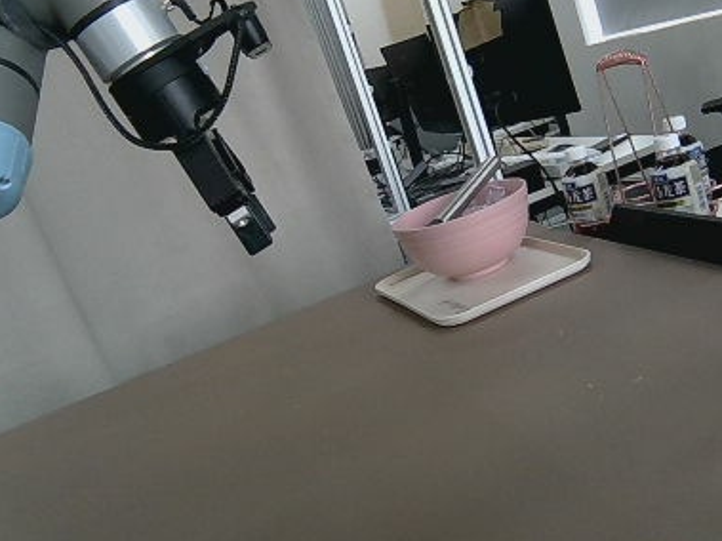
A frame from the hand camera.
Q: Need depth of point x=164, y=128 from the camera. Measure in inches. Use a full sentence.
A: Point x=164, y=128 is at a depth of 25.7 inches.
Q: How far from the camera would you say point x=616, y=181 is? Measure in inches. Use a full sentence.
A: Point x=616, y=181 has a depth from the camera of 48.1 inches.
Q: Who is nearer to the camera, point x=677, y=421 or point x=122, y=273? Use a full sentence.
A: Point x=677, y=421 and point x=122, y=273 differ in depth, and the closer of them is point x=677, y=421.
Q: distance from point x=677, y=421 to point x=418, y=324? Measure in inches. Use a full sentence.
A: Measured point to point, point x=677, y=421 and point x=418, y=324 are 18.9 inches apart.
Q: How much more depth does point x=641, y=233 have than point x=614, y=471? Measure in inches. Use a full sentence.
A: The offset in depth of point x=641, y=233 relative to point x=614, y=471 is 18.4 inches.
Q: Tell me the distance from the viewpoint to point x=418, y=324. Measure in inches. Use a full sentence.
A: The camera sees point x=418, y=324 at a depth of 43.4 inches.
Q: Report the point-to-point distance between point x=641, y=233 and point x=164, y=128. Measure in inches. Use a full sentence.
A: As the crow flies, point x=641, y=233 to point x=164, y=128 is 26.0 inches.
